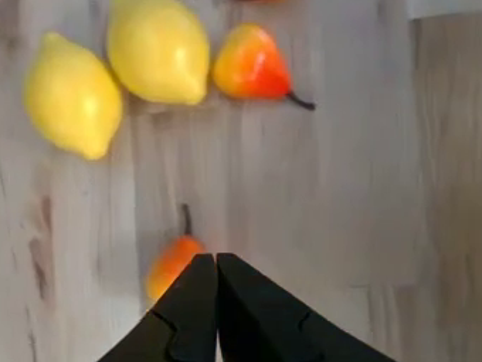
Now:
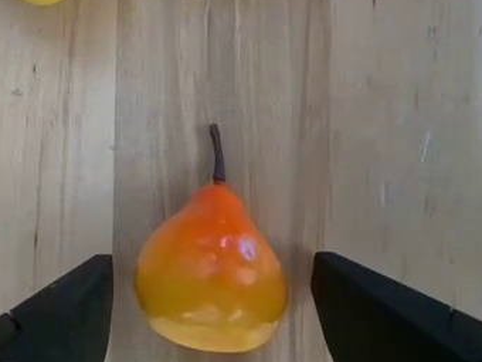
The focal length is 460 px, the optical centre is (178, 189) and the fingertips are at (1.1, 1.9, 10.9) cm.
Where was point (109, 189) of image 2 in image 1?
[134, 239]
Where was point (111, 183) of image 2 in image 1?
[134, 236]
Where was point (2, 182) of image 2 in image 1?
[80, 239]
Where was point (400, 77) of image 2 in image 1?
[280, 171]
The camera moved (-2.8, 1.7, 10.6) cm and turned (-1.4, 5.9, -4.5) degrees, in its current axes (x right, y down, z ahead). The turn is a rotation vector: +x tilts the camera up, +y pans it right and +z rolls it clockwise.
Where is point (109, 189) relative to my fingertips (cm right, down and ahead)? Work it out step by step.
Match in image 1: (134, 239)
Lens distortion: small
Without the rotation = (134, 239) rotated by (1.4, -5.9, 4.5) degrees = (82, 223)
Parallax in y = 223 - 189 = 34 px
Pixels from centre = 223 - 189 = 34 px
Depth = (focal length × move down - pixels from centre × move ahead) / parallax = (460 × 1.7 - 34 × 10.6) / 34 = (782 - 360.4) / 34 = 421.6 / 34 = 12.4 cm
Right of the camera = (x - centre x) × depth / focal length = (109 - 178) × 12.4 / 460 = -1.9 cm
Down from the camera = (y - centre y) × depth / focal length = (189 - 189) × 12.4 / 460 = 0.0 cm
Offset = (right, down, depth) - fingertips = (-1.9, 0.0, 12.4) - (1.1, 1.9, 10.9) = (-3.0, -1.9, 1.5) cm
Between the fingers? no
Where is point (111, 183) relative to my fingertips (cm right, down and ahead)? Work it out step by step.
Match in image 1: (134, 236)
Lens distortion: small
Without the rotation = (134, 236) rotated by (1.4, -5.9, 4.5) degrees = (83, 220)
Parallax in y = 220 - 183 = 37 px
Pixels from centre = 220 - 189 = 31 px
Depth = (focal length × move down - pixels from centre × move ahead) / parallax = (460 × 1.7 - 31 × 10.6) / 37 = (782 - 328.6) / 37 = 453.4 / 37 = 12.3 cm
Right of the camera = (x - centre x) × depth / focal length = (111 - 178) × 12.3 / 460 = -1.8 cm
Down from the camera = (y - centre y) × depth / focal length = (183 - 189) × 12.3 / 460 = -0.2 cm
Offset = (right, down, depth) - fingertips = (-1.8, -0.2, 12.3) - (1.1, 1.9, 10.9) = (-2.9, -2.1, 1.4) cm
Between the fingers? no
